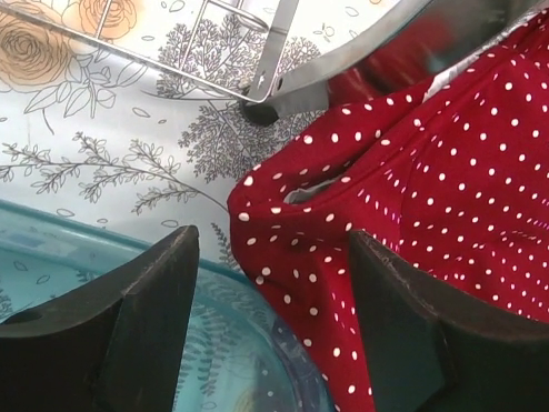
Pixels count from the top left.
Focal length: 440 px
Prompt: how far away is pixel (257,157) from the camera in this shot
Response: 24.0 cm

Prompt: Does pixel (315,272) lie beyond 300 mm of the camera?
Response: no

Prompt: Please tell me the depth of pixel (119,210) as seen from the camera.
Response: 22.3 cm

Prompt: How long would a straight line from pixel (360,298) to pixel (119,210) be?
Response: 14.2 cm

